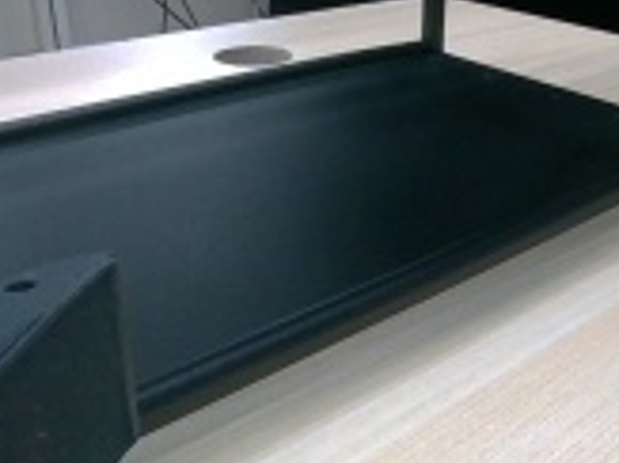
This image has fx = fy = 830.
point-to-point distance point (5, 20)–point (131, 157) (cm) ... 140.1
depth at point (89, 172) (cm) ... 36.8
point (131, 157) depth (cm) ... 38.4
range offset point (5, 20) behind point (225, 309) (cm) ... 137.8
